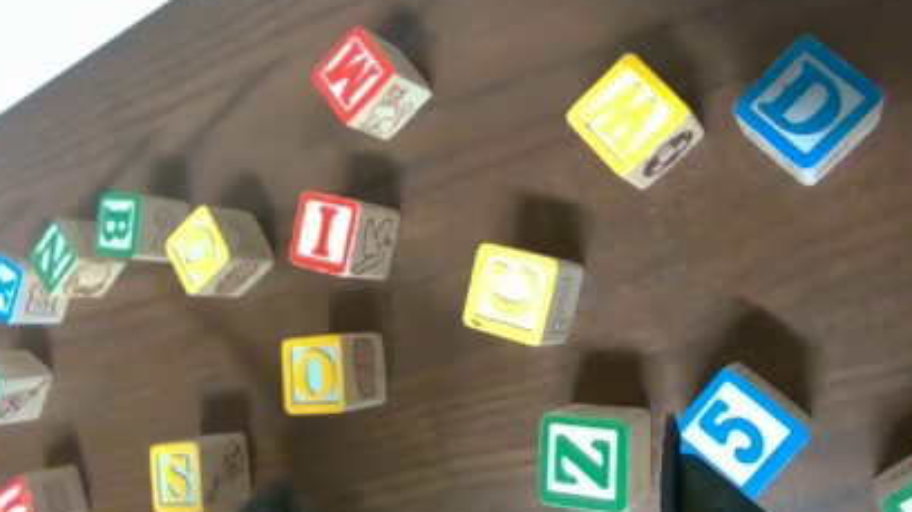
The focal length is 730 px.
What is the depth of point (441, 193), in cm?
30.0
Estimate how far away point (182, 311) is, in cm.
36.2
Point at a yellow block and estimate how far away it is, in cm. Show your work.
Position in the image: (316, 376)
Opposite edges: (312, 338), (316, 412)
Apparent span = √((316 - 312)² + (412 - 338)²) = 74 px
Real span ≈ 2.9 cm
Distance from the camera = focal length × real span / apparent span = 730 × 2.9 / 74 = 28.6 cm
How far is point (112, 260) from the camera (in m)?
0.37
